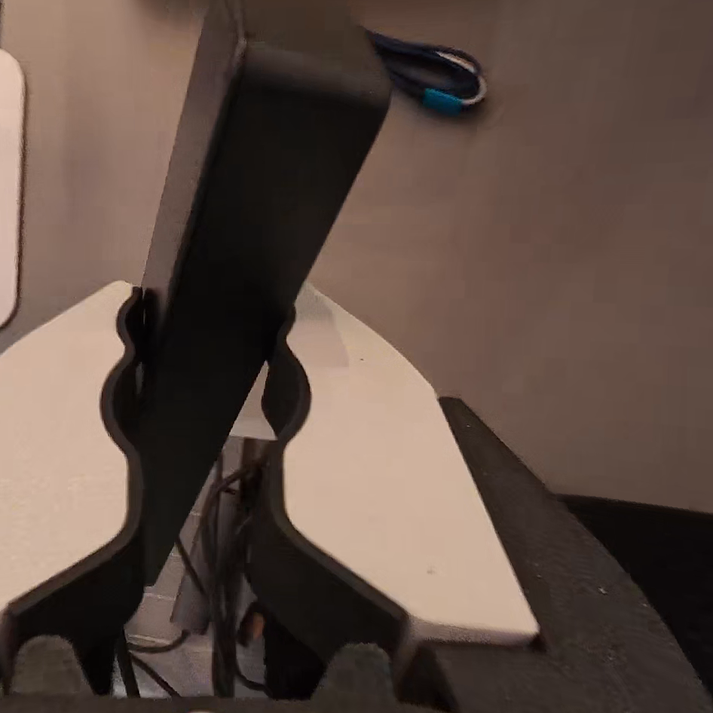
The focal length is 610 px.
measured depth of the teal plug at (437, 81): 43.4cm
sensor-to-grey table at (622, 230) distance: 45.6cm
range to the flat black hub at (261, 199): 8.6cm
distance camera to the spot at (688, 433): 46.9cm
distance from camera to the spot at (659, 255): 45.9cm
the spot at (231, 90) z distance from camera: 7.3cm
